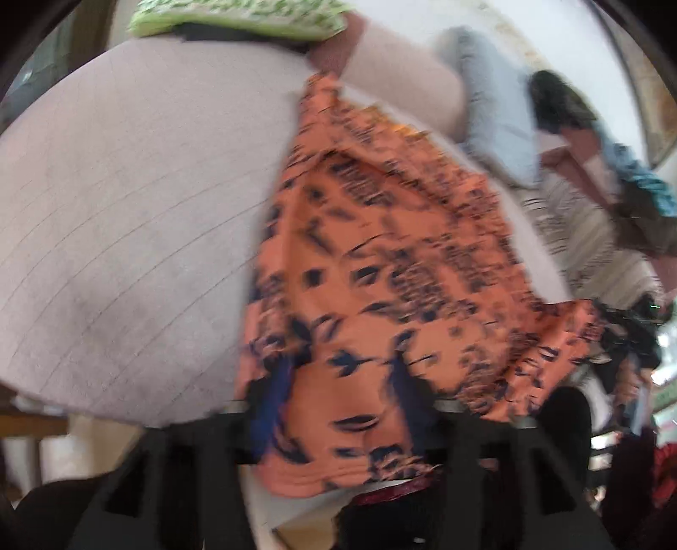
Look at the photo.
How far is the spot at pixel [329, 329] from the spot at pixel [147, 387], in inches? Close to 5.6 in.
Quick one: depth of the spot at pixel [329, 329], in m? The spot at pixel [329, 329] sits about 0.196 m away.
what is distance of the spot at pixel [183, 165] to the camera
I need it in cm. Approximately 21.5 cm.
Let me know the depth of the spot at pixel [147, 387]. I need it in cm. Close to 12.8 cm.
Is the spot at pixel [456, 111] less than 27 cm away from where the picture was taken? No
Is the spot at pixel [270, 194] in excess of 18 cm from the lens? Yes
